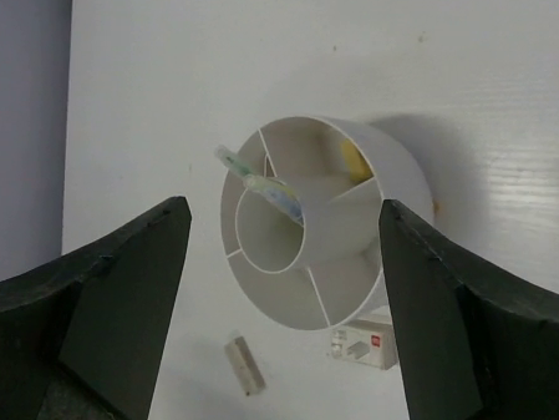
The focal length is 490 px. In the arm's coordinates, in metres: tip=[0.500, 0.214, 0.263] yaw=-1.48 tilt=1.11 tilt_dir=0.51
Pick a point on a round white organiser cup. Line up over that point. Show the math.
Round white organiser cup: at (313, 276)
Going straight down, the gripper lands at: (520, 199)
Offset right in the picture ≈ -0.106 m
Offset up in the picture ≈ -0.051 m
Picture right, in the arm's axes = (cos(yaw), sin(yaw)) = (cos(-1.48), sin(-1.48)) = (0.091, -0.996)
Picture up, in the arm's axes = (-sin(yaw), cos(yaw)) = (0.996, 0.091)
Move = offset right × picture right + offset up × picture up = -0.106 × (0.091, -0.996) + (-0.051) × (0.996, 0.091) = (-0.060, 0.101) m
Goal = tip + move = (0.500, 0.214) + (-0.060, 0.101) = (0.440, 0.315) m
Distance to move = √((-0.060)² + 0.101²) = 0.117 m
Already lined up (within 0.02 m)? 0.117 ≥ 0.02, so no
